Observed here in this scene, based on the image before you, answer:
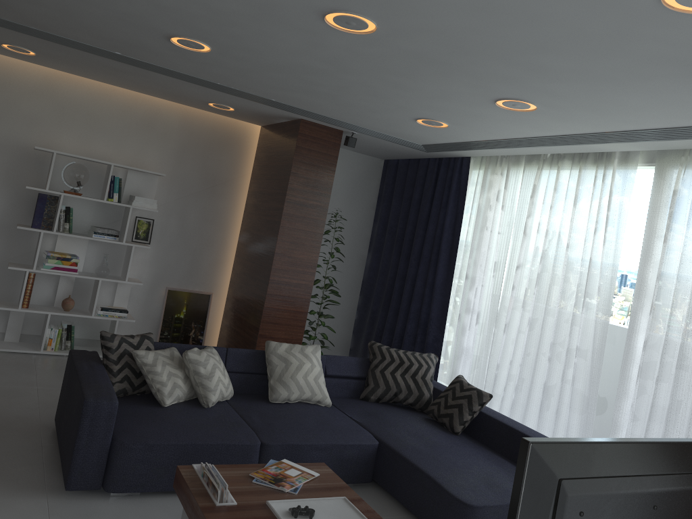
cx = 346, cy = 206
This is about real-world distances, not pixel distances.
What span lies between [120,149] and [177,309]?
1729mm

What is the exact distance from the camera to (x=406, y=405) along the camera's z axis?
4.83 metres

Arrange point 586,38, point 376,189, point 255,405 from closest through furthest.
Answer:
point 586,38
point 255,405
point 376,189

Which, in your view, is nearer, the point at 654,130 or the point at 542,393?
the point at 654,130

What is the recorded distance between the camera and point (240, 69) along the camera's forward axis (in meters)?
4.14

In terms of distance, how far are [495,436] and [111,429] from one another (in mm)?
2545

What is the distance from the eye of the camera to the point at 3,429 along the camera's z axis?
3.66m

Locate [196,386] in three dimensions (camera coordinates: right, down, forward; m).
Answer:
(-0.96, 1.15, 3.83)

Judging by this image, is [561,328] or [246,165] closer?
[561,328]

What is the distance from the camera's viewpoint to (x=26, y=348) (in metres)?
5.36

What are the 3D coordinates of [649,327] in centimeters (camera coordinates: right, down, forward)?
(200, 80, 393)

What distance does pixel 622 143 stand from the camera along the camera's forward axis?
4129mm

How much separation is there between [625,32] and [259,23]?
1734 millimetres

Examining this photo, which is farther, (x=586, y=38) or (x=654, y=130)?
(x=654, y=130)

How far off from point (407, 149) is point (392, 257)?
1274 mm

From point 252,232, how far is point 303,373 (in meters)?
2.08

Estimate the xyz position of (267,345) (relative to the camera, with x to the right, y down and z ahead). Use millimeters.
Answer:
(-574, 1025, 4388)

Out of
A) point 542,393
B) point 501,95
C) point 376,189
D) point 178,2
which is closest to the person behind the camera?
point 178,2

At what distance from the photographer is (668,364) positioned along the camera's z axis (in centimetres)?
385

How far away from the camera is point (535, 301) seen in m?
4.88

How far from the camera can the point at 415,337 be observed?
6115mm

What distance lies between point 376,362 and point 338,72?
7.81 feet

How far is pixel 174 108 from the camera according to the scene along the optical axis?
20.0 feet
